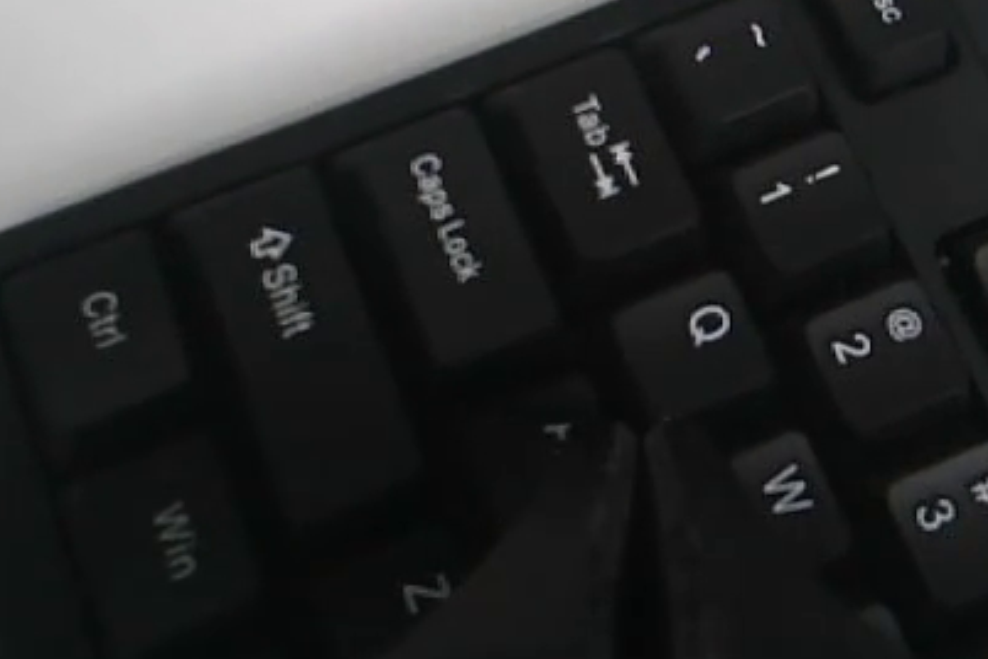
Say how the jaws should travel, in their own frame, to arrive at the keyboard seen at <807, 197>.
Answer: 1.9 cm right; 3.0 cm up; 2.7 cm forward
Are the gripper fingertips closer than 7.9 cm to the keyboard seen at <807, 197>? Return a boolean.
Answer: True
